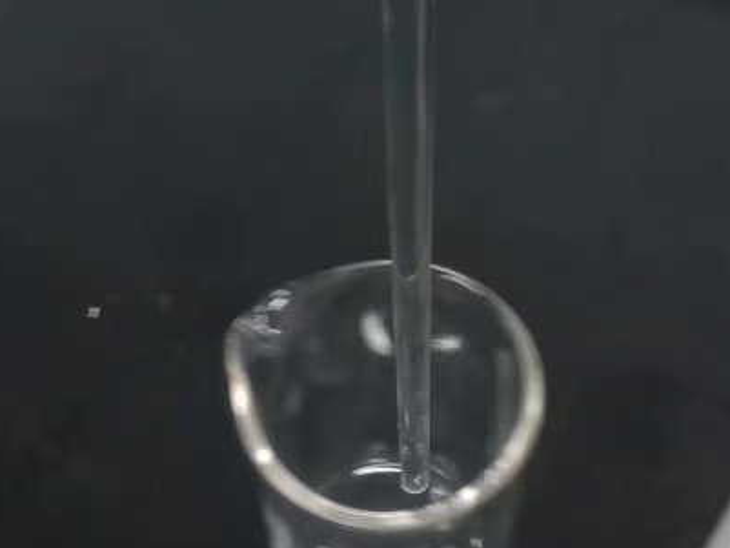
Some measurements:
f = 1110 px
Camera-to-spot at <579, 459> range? Approximately 342 millimeters
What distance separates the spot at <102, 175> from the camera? Approximately 418 millimeters
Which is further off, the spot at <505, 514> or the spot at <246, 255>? The spot at <246, 255>
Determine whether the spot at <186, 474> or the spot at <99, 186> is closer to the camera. The spot at <186, 474>
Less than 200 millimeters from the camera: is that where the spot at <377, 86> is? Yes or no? No
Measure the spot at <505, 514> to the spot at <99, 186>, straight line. Approximately 222 millimeters
